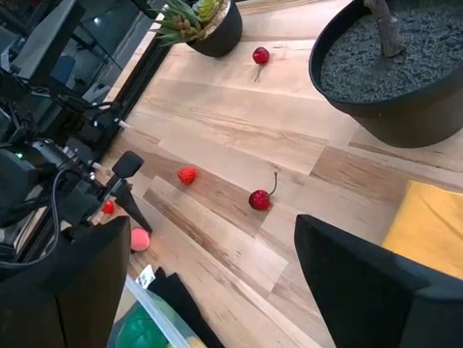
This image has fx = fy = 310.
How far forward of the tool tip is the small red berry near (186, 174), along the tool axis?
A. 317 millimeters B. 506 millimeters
A. 317 millimeters
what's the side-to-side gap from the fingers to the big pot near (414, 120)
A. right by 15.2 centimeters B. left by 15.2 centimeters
A. right by 15.2 centimeters
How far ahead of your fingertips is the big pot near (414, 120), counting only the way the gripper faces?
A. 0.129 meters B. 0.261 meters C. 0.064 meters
A. 0.129 meters
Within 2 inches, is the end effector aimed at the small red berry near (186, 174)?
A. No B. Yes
A. No
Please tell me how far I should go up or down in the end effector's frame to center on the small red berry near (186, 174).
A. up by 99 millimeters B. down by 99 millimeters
B. down by 99 millimeters
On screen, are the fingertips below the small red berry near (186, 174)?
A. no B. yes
B. yes
